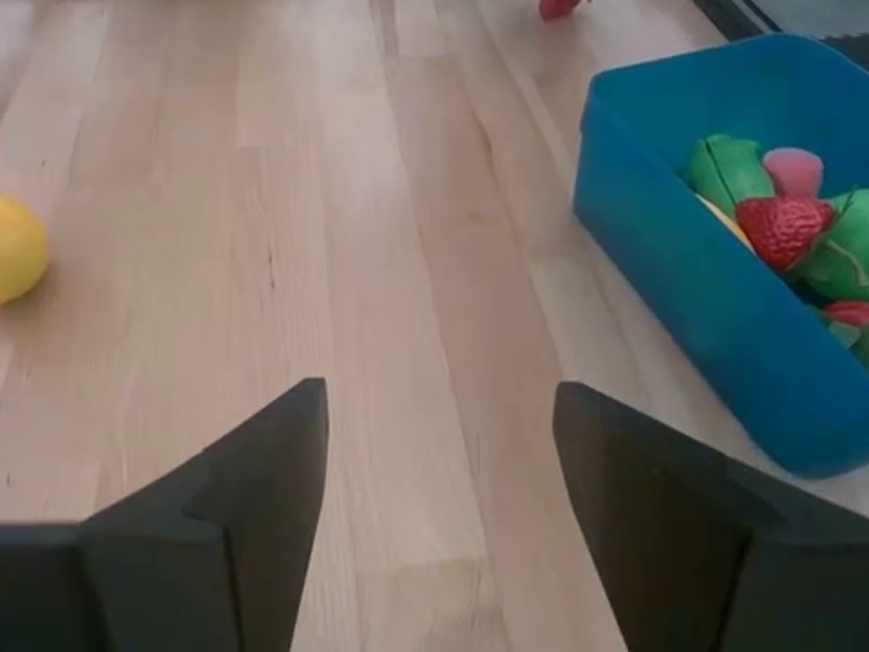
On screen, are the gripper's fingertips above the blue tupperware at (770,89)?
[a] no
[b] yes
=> [a] no
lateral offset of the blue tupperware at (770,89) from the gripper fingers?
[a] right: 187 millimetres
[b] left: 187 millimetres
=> [a] right: 187 millimetres
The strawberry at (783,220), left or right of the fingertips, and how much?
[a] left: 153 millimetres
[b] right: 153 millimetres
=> [b] right: 153 millimetres
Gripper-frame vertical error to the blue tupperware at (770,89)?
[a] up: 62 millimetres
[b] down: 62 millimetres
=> [a] up: 62 millimetres
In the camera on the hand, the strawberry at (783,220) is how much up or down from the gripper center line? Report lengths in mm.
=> up: 11 millimetres
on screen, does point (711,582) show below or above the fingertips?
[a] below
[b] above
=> [a] below
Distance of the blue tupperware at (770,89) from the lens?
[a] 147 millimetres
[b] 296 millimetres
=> [b] 296 millimetres
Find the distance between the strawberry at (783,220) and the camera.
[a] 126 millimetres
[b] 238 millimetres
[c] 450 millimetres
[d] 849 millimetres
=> [b] 238 millimetres
